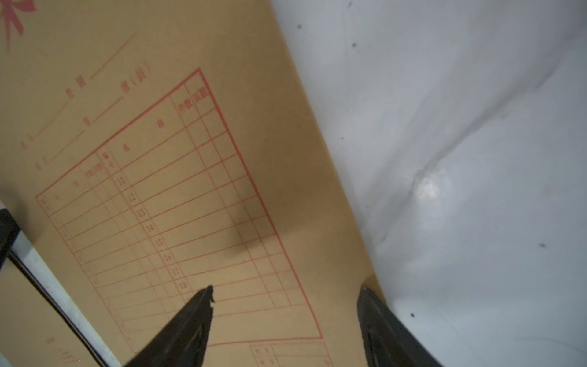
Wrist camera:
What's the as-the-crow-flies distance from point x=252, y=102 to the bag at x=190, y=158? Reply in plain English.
Approximately 0.043 m.
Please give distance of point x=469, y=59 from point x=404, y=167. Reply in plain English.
That's roughly 0.036 m.
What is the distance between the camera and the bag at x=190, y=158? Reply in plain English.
I'd estimate 0.104 m.
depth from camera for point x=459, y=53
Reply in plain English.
Around 0.064 m.
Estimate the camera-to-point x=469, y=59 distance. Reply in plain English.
Around 0.064 m.
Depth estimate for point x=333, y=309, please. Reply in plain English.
Estimated at 0.106 m.
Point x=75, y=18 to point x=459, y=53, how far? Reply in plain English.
Somewhere around 0.164 m.
